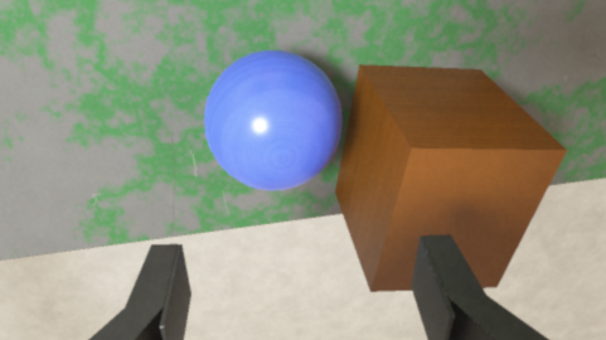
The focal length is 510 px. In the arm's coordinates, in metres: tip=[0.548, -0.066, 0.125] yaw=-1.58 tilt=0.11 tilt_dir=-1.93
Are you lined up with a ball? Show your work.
Ball: pixel (272, 120)
Spot straight below the gripper: (276, 155)
Error right in the picture ≈ 0.000 m
Error up in the picture ≈ 0.012 m
Picture right, in the arm's axes = (cos(yaw), sin(yaw)) = (cos(-1.58), sin(-1.58)) = (-0.009, -1.000)
Picture up, in the arm's axes = (-sin(yaw), cos(yaw)) = (1.000, -0.009)
Move = error right * picture right + error up * picture up = 0.000 * (-0.009, -1.000) + 0.012 * (1.000, -0.009) = (0.012, 0.000) m
Target = tip + move = (0.548, -0.066) + (0.012, 0.000) = (0.560, -0.066) m
Distance to move = sqrt(0.012^2 + 0.000^2) = 0.012 m
Lined up (within 0.02 m)? 0.012 < 0.02, so yes
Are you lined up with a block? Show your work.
Block: pixel (439, 170)
Spot straight below the gripper: (276, 155)
Error right in the picture ≈ 0.057 m
Error up in the picture ≈ -0.002 m
Picture right, in the arm's axes = (cos(yaw), sin(yaw)) = (cos(-1.58), sin(-1.58)) = (-0.009, -1.000)
Picture up, in the arm's axes = (-sin(yaw), cos(yaw)) = (1.000, -0.009)
Move = error right * picture right + error up * picture up = 0.057 * (-0.009, -1.000) + (-0.002) * (1.000, -0.009) = (-0.003, -0.057) m
Target = tip + move = (0.548, -0.066) + (-0.003, -0.057) = (0.545, -0.123) m
Distance to move = sqrt((-0.003)^2 + (-0.057)^2) = 0.057 m
Lined up (within 0.02 m)? 0.057 >= 0.02, so no
